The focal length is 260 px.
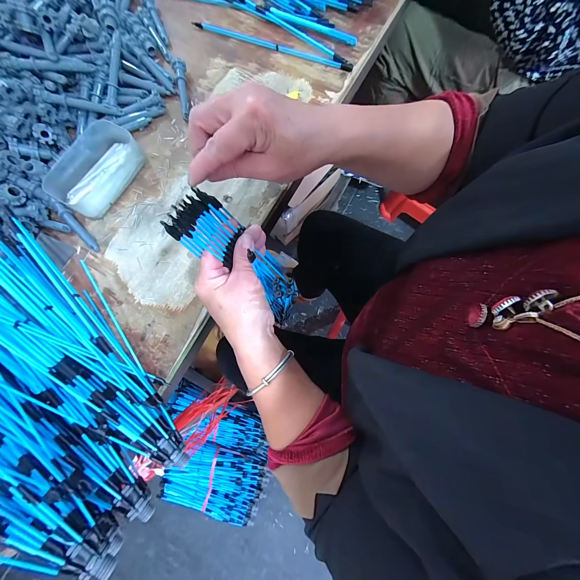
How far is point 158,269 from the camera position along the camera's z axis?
33.2cm

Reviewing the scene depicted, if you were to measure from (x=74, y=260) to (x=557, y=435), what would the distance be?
45.4 cm

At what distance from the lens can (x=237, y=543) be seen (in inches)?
37.70

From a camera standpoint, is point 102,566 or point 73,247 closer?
point 102,566

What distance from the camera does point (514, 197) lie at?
0.543ft

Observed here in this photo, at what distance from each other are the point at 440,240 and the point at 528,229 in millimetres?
65

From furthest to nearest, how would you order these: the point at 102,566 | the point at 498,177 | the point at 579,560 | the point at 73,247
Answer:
the point at 73,247 → the point at 102,566 → the point at 498,177 → the point at 579,560

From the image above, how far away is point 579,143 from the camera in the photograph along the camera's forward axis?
0.489ft

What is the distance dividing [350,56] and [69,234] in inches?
18.69

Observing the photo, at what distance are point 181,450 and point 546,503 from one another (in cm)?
28.0

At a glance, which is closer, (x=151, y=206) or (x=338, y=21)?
(x=151, y=206)

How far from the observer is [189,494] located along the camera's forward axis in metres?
0.873

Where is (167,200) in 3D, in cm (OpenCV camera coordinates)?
(-16.4, -12.0, 35.3)

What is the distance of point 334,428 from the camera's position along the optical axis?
252 millimetres

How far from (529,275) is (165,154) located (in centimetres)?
42.3

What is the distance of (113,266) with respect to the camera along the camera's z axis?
0.333m

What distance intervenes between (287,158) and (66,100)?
367 mm

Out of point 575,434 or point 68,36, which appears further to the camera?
point 68,36

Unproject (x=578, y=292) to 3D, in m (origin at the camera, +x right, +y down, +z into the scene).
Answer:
(0.133, 0.001, 0.121)

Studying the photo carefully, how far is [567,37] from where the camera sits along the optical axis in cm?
39.5

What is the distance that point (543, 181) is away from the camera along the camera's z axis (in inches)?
6.01

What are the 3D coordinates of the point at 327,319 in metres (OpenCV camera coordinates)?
(0.158, 0.124, 1.113)

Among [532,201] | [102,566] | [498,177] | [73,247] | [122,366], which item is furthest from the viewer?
[73,247]
